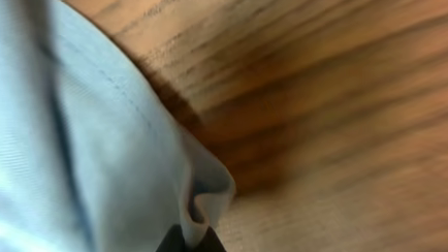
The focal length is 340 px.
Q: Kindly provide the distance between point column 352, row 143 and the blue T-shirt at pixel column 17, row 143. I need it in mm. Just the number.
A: 102
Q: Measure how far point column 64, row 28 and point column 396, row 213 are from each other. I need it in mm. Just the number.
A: 114
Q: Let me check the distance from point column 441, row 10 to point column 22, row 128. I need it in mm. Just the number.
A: 124
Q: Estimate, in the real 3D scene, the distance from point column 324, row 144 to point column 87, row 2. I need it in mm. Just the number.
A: 81
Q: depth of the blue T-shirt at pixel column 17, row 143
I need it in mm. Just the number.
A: 99
